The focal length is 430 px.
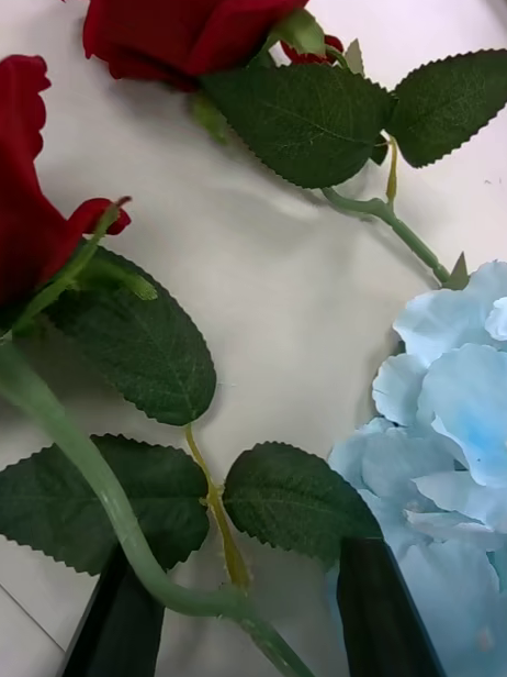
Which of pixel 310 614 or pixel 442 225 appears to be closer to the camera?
pixel 310 614

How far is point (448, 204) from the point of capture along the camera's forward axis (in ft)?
0.733

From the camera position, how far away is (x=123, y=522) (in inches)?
3.61

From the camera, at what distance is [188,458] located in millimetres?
116

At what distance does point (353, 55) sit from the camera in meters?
0.188

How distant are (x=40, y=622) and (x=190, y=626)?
0.125ft

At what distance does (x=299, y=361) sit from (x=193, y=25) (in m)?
0.107

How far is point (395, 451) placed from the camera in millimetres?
136

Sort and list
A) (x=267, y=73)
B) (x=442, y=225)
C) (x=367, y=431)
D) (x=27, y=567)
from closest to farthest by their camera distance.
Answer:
(x=27, y=567)
(x=267, y=73)
(x=367, y=431)
(x=442, y=225)

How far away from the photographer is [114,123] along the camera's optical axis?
5.71 inches

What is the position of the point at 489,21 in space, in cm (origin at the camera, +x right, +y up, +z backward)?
(17.2, 23.1, -30.8)

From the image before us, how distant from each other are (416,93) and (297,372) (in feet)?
0.350

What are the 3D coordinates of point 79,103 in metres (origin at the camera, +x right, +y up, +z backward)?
(-0.058, 0.078, -0.141)

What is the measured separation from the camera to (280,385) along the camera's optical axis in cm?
14.9

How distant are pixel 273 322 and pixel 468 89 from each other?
0.325ft

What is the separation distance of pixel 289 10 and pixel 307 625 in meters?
0.177

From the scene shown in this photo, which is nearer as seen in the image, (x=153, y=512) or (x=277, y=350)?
(x=153, y=512)

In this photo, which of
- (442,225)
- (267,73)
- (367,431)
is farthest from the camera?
(442,225)

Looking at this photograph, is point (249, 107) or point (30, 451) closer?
point (30, 451)

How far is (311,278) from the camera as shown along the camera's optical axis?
0.167 meters

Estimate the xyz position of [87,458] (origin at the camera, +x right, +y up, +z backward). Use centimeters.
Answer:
(-3.6, -2.6, -9.3)

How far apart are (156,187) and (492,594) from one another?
0.154 metres

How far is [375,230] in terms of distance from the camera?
19.2 cm
